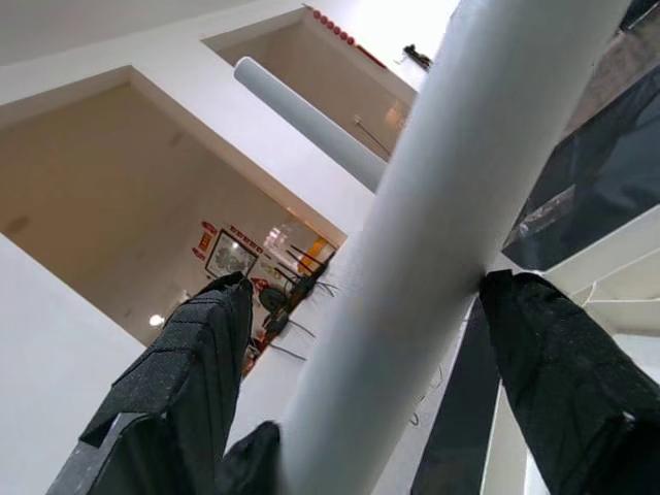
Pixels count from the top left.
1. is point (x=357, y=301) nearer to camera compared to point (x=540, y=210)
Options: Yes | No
Yes
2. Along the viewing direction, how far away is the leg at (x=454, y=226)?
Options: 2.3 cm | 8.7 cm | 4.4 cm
8.7 cm
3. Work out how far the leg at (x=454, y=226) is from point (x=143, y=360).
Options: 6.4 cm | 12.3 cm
6.4 cm
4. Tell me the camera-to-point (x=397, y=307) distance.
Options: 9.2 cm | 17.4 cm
9.2 cm
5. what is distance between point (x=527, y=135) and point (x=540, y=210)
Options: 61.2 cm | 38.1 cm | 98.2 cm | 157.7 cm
61.2 cm
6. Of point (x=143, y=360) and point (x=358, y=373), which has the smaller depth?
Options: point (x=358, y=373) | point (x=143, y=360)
point (x=143, y=360)
